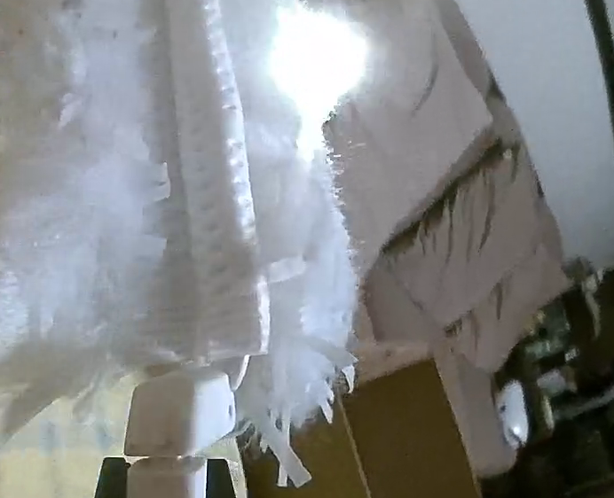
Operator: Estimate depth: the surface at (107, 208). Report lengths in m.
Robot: 0.103
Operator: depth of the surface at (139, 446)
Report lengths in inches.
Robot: 3.8
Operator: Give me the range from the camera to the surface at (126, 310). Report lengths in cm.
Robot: 10.3
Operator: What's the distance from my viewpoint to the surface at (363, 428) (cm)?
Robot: 54.3
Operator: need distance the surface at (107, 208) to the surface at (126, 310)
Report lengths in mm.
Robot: 21
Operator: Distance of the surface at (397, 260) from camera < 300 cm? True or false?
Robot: true
